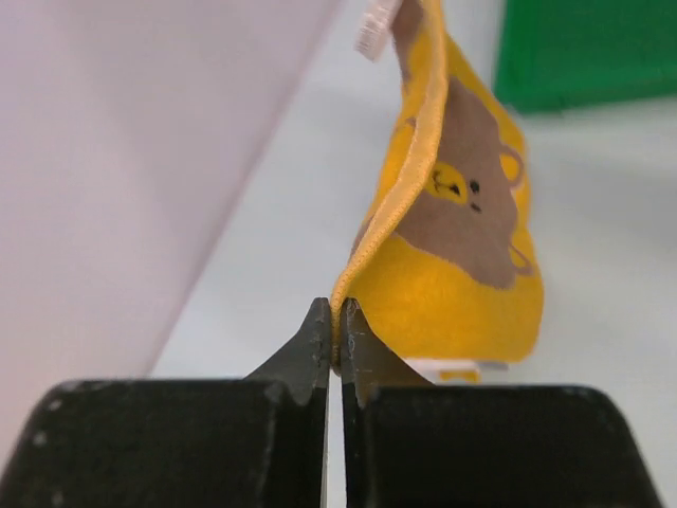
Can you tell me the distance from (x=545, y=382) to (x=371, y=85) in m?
0.593

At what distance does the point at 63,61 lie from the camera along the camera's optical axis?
0.455 meters

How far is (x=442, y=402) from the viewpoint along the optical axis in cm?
3.4

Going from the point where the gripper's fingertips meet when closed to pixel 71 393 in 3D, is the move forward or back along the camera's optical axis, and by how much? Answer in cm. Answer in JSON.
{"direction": "back", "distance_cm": 11.4}

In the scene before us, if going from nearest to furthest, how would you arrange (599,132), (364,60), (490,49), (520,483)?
(520,483) → (599,132) → (490,49) → (364,60)

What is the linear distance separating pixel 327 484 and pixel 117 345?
0.677 meters

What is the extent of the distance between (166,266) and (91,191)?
16.6 cm

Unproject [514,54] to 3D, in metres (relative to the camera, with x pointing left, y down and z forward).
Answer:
(-0.186, -0.209, 0.439)

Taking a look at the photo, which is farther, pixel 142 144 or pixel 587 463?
pixel 142 144

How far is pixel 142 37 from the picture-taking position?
501 mm

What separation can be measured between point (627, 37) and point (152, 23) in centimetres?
52.1

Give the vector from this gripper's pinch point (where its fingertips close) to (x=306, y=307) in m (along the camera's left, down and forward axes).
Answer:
(0.042, 0.056, 0.403)

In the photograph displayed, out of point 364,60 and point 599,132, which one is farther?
point 364,60

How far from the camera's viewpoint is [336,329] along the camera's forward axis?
0.115 m

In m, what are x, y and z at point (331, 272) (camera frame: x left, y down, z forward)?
(0.010, 0.027, 0.543)

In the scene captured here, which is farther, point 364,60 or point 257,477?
point 364,60

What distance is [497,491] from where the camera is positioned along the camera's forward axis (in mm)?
30

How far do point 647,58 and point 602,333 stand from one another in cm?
25.7

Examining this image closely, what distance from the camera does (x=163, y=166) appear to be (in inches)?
23.02

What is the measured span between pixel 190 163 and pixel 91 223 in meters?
0.158

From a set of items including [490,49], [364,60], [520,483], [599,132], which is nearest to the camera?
[520,483]

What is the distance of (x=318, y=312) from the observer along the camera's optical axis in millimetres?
124

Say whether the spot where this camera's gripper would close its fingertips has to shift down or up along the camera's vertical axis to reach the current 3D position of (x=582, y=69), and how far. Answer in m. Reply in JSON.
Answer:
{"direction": "up", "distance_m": 0.199}

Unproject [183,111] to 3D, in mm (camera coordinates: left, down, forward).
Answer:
(216, -194, 575)

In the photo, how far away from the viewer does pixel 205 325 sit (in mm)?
651

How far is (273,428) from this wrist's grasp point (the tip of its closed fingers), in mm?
113

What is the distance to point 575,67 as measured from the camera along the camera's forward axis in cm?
41.7
